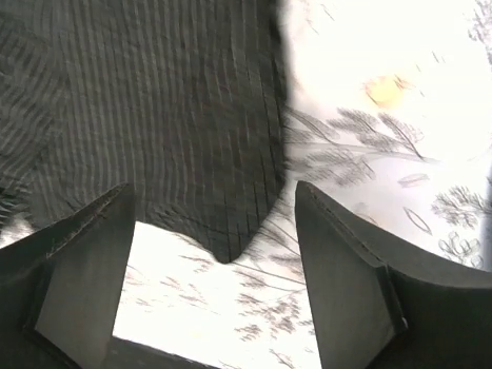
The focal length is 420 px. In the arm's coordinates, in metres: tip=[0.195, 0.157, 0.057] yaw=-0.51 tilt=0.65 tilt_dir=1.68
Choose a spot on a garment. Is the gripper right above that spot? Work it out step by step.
Garment: at (81, 44)
Spot straight below the gripper: (253, 152)
Gap right in the image ≈ -0.088 m
Gap up in the image ≈ 0.043 m
Image right, in the arm's axes = (cos(yaw), sin(yaw)) = (cos(-0.51), sin(-0.51)) = (0.873, -0.488)
Image up, in the arm's axes = (-sin(yaw), cos(yaw)) = (0.488, 0.873)
Move = gap right × image right + gap up × image up = -0.088 × (0.873, -0.488) + 0.043 × (0.488, 0.873) = (-0.056, 0.080) m
New position = tip + move = (0.195, 0.157) + (-0.056, 0.080) = (0.139, 0.237) m
Distance to move = √((-0.056)² + 0.080²) = 0.098 m
Lined up (within 0.02 m)? 0.098 ≥ 0.02, so no
